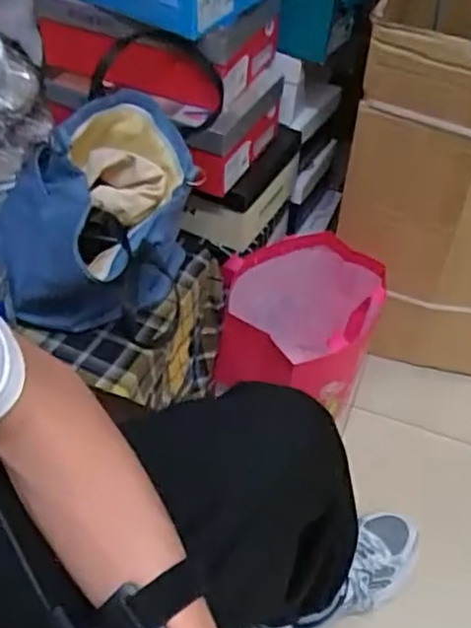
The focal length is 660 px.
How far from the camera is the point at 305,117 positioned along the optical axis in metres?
1.17

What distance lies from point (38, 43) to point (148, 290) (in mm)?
494

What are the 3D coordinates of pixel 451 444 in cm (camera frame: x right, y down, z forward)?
(37.9, 22.7, 115.6)

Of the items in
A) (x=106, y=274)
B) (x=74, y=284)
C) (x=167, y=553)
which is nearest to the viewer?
(x=167, y=553)

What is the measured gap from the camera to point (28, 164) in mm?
1064

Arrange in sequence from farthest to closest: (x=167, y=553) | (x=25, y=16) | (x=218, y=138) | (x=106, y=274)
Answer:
1. (x=25, y=16)
2. (x=218, y=138)
3. (x=106, y=274)
4. (x=167, y=553)

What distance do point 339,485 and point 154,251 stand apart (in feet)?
1.13

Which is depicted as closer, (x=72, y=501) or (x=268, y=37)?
(x=72, y=501)

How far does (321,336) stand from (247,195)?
0.26 metres

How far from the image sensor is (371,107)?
0.94 metres

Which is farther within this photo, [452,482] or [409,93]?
[452,482]

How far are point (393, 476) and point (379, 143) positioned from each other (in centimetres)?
55.2

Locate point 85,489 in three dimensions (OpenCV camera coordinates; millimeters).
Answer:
(-84, 98, 375)

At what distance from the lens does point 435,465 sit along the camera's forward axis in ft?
3.72

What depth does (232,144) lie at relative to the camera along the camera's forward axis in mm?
939

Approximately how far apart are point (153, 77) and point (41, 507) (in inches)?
29.12

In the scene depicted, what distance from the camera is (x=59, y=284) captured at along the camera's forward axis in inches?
32.76

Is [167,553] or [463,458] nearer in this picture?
[167,553]

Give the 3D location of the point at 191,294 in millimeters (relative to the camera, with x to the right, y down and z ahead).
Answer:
(-60, -28, 913)

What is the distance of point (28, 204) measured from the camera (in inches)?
32.35

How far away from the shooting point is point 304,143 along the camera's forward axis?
119.6 centimetres

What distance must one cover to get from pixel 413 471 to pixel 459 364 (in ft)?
0.73

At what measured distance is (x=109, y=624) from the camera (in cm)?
37.7
